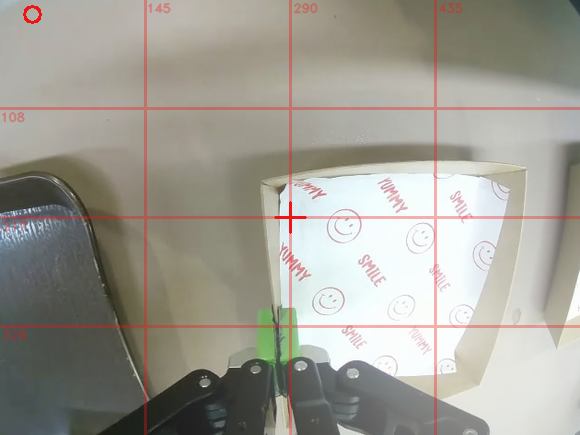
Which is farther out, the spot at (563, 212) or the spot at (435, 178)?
spot at (563, 212)
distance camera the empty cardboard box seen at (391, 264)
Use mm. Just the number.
173
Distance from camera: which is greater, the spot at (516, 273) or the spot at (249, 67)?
spot at (516, 273)
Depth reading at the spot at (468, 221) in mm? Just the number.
169
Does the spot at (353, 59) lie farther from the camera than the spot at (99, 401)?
No.
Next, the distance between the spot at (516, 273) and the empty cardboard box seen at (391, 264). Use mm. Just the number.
105
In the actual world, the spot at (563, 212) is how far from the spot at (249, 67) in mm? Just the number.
230
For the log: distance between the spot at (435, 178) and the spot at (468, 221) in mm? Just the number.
36
